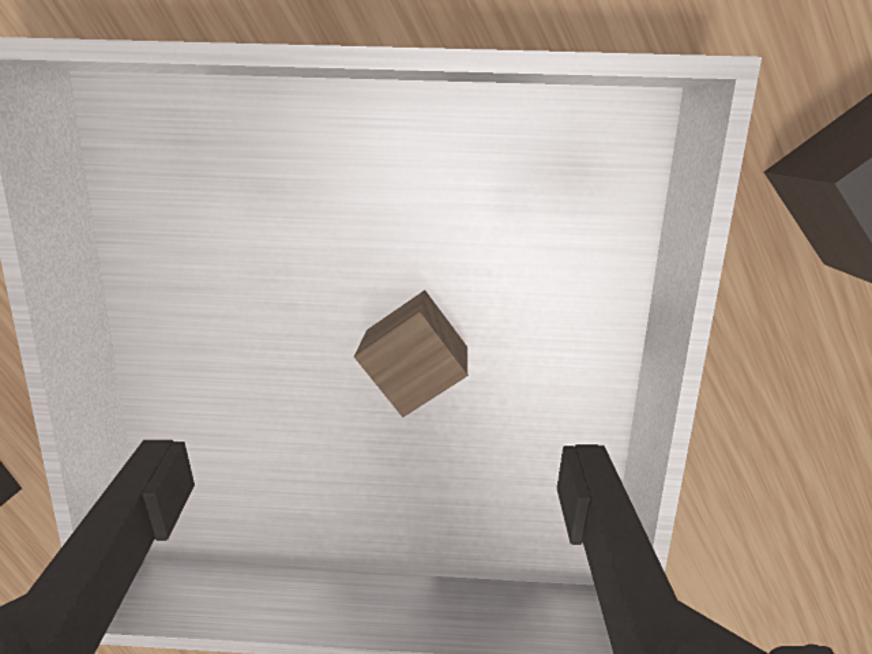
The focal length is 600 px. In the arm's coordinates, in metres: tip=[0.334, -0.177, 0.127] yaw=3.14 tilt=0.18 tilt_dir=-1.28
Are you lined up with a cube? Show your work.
Cube: at (413, 354)
Spot straight below the gripper: (412, 324)
Offset right in the picture ≈ 0.001 m
Offset up in the picture ≈ -0.011 m
Picture right, in the arm's axes = (cos(yaw), sin(yaw)) = (cos(3.14), sin(3.14)) = (-1.000, 0.002)
Picture up, in the arm's axes = (-sin(yaw), cos(yaw)) = (-0.002, -1.000)
Move = offset right × picture right + offset up × picture up = 0.001 × (-1.000, 0.002) + (-0.011) × (-0.002, -1.000) = (-0.001, 0.011) m
Goal = tip + move = (0.334, -0.177) + (-0.001, 0.011) = (0.333, -0.166) m
Distance to move = √((-0.001)² + 0.011²) = 0.011 m
Lined up (within 0.02 m)? 0.011 < 0.02, so yes
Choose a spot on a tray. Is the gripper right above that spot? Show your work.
Tray: at (311, 235)
Spot straight below the gripper: (412, 324)
Offset right in the picture ≈ -0.038 m
Offset up in the picture ≈ 0.023 m
Picture right, in the arm's axes = (cos(yaw), sin(yaw)) = (cos(3.14), sin(3.14)) = (-1.000, 0.002)
Picture up, in the arm's axes = (-sin(yaw), cos(yaw)) = (-0.002, -1.000)
Move = offset right × picture right + offset up × picture up = -0.038 × (-1.000, 0.002) + 0.023 × (-0.002, -1.000) = (0.038, -0.023) m
Goal = tip + move = (0.334, -0.177) + (0.038, -0.023) = (0.372, -0.200) m
Distance to move = √(0.038² + (-0.023)²) = 0.044 m
Lined up (within 0.02 m)? 0.044 ≥ 0.02, so no
